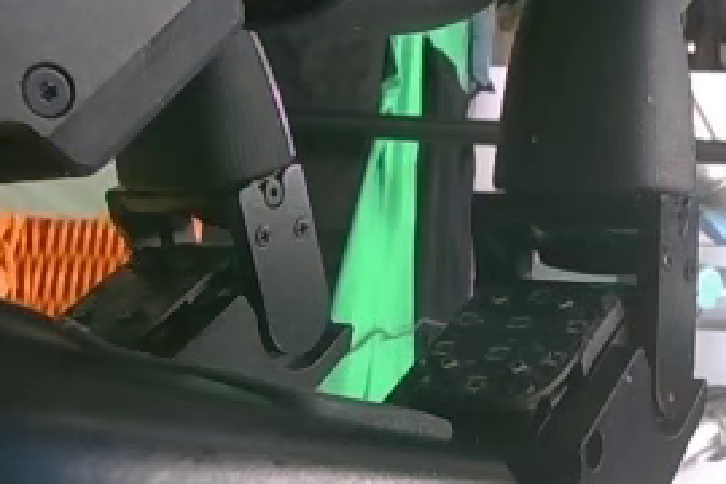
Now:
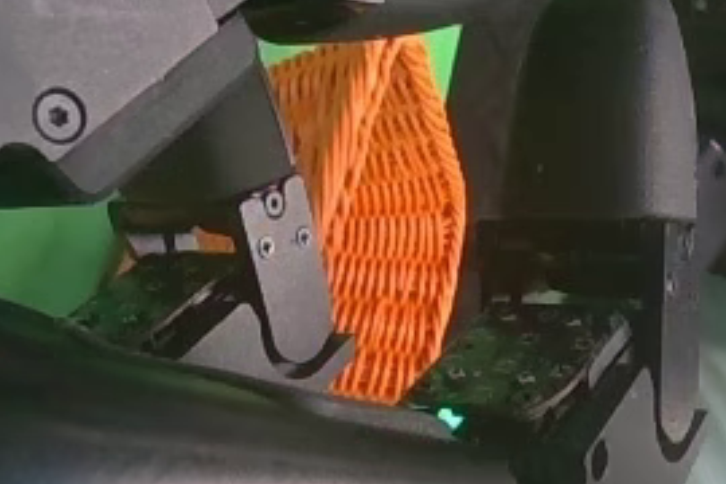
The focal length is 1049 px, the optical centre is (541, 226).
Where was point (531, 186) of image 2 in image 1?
moved
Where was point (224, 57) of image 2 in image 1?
on the gripper
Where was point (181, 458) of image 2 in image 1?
on the gripper
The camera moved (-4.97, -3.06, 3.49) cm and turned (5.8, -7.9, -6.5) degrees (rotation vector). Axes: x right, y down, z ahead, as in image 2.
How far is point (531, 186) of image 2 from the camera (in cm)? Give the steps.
In image 1: it moved, so can't triangulate
Depth by eye ≈ 13.0 cm
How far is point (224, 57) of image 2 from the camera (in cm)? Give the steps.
In image 1: it moves with the camera, so can't triangulate
Depth by eye ≈ 9.5 cm
